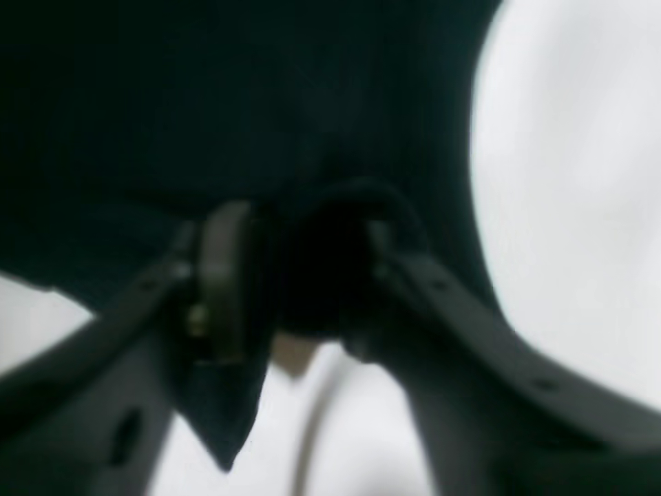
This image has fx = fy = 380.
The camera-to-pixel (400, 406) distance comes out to 17.5 centimeters.
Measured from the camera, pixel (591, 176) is 15.5 centimeters away.
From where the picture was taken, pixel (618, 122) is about 15.2 centimeters away.
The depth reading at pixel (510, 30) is 16.6 centimeters.
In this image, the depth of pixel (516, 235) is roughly 16.4 centimeters.
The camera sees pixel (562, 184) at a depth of 15.9 centimeters.
